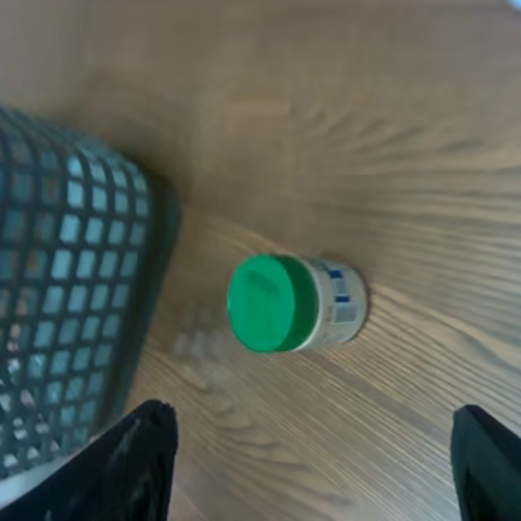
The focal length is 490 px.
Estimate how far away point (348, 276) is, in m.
0.355
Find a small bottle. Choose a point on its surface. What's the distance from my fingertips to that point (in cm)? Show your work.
Where the fingertips would meet: at (323, 427), depth ~ 9.5 cm
Small bottle: at (296, 303), depth ~ 30.3 cm
Forward = object depth - fingertip depth = 30.3 - 9.5 = 20.8 cm
Right of the fingertips ~ -1.7 cm
Down from the fingertips ~ -0.1 cm
Distance = sqrt(forward**2 + right**2 + down**2) = sqrt(20.8**2 + (-1.7)**2 + (-0.1)**2) = 20.9 cm
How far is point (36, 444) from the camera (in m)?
0.504
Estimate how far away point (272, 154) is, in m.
0.445
